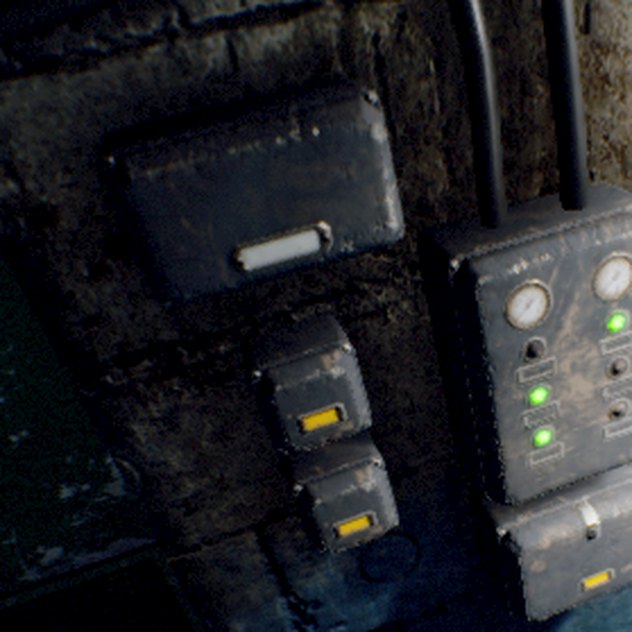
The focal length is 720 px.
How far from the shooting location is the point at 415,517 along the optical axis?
121 centimetres

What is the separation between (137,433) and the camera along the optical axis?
1.06 metres

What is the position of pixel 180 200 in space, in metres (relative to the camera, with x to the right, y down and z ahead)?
(-0.13, -0.11, 0.79)

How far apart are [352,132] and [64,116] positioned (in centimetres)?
32

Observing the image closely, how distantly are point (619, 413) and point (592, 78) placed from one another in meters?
0.46

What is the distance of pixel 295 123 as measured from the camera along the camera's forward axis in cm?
80

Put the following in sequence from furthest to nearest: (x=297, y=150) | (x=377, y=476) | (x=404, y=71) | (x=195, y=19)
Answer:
(x=377, y=476), (x=404, y=71), (x=195, y=19), (x=297, y=150)

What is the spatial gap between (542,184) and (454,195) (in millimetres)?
132

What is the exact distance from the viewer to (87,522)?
229 cm

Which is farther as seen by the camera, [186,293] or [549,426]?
[549,426]

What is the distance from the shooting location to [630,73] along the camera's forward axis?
3.28 feet

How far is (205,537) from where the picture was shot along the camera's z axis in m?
1.14

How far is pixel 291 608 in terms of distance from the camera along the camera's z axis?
1227 millimetres

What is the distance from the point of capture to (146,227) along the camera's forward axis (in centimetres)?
79

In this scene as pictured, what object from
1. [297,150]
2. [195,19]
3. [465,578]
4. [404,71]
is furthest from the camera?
[465,578]

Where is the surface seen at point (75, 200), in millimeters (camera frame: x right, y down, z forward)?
(-266, -122, 941)

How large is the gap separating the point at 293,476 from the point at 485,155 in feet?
1.66

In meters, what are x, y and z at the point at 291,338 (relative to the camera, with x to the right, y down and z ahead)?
(-0.03, 0.04, 1.00)

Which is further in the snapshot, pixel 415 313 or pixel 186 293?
pixel 415 313

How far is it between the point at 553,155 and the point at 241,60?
426 mm

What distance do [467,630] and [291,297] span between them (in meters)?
0.79

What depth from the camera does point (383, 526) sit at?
3.40 feet

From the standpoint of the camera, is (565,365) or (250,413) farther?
(250,413)
